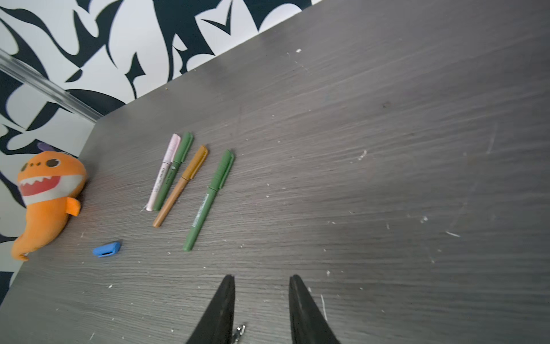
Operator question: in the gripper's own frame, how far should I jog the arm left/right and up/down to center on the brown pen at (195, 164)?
102 mm to the left and 36 mm down.

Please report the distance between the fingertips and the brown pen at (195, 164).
About 244 mm.

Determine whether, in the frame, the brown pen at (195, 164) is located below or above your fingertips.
Above.

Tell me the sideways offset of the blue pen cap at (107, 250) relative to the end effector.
253 mm to the left.

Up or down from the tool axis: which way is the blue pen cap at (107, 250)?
Down.

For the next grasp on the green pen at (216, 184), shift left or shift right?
Left.

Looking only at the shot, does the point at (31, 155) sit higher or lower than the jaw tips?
Higher.

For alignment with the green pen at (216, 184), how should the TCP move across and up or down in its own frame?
61 mm to the left and 44 mm down.

